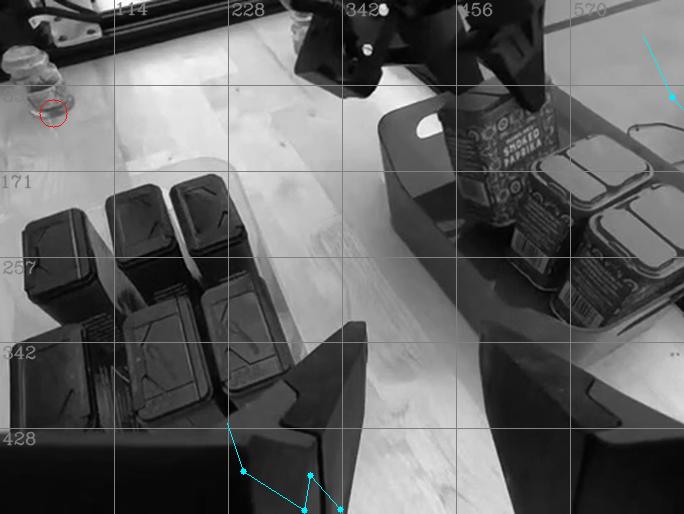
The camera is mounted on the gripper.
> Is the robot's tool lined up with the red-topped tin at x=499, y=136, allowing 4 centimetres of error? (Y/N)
N
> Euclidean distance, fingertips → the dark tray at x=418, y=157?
27 centimetres
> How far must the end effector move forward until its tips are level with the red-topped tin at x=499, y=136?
18 centimetres
